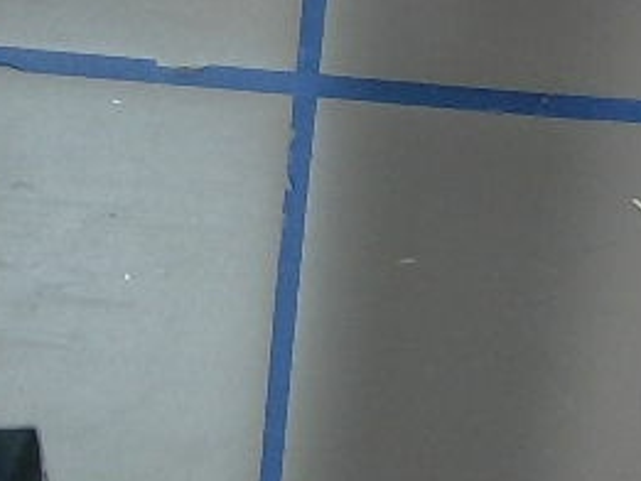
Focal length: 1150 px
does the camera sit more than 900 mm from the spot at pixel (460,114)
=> nope
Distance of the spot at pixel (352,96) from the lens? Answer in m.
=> roughly 0.48 m
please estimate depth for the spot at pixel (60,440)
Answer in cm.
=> roughly 53 cm
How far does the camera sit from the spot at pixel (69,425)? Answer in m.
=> roughly 0.52 m
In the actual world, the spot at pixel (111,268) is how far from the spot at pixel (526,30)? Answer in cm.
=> roughly 20 cm
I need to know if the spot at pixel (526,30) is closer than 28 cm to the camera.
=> nope
